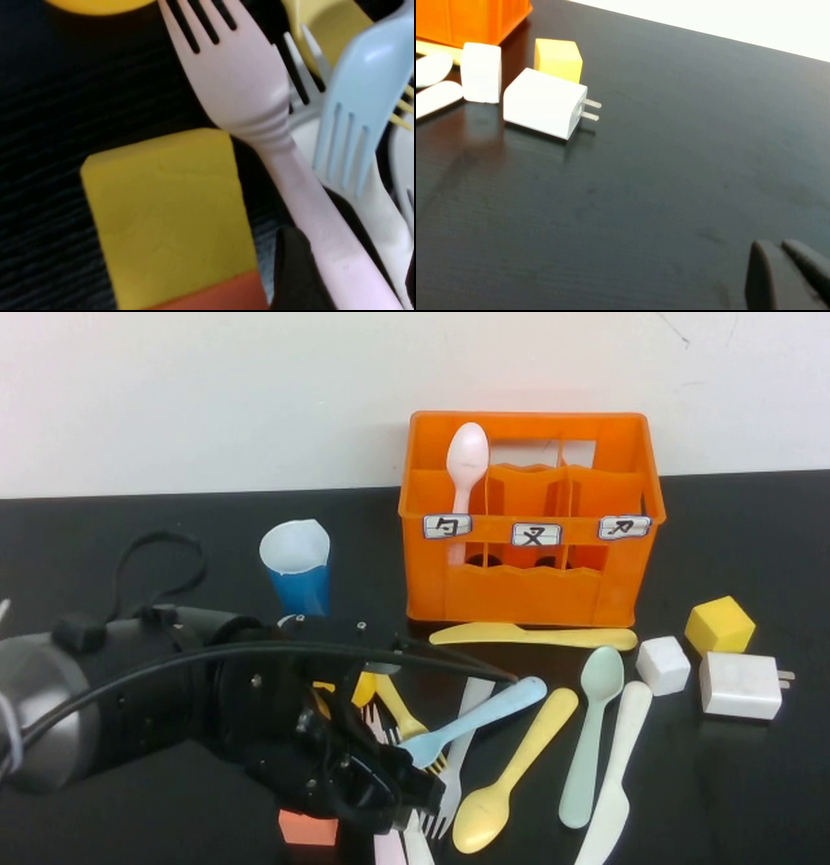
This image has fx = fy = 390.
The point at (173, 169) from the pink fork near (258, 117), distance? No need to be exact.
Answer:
My estimate is 3 centimetres.
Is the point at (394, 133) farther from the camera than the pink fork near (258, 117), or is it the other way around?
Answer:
The point at (394, 133), by depth.
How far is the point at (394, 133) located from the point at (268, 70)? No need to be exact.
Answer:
Roughly 6 centimetres in a straight line.
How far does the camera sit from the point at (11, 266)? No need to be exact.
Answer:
Maybe 12 centimetres.
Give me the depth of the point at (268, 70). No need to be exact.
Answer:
Close to 12 centimetres.
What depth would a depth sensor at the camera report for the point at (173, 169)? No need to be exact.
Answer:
About 10 centimetres from the camera.
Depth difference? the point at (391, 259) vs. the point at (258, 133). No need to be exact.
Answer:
Looks like 2 centimetres.
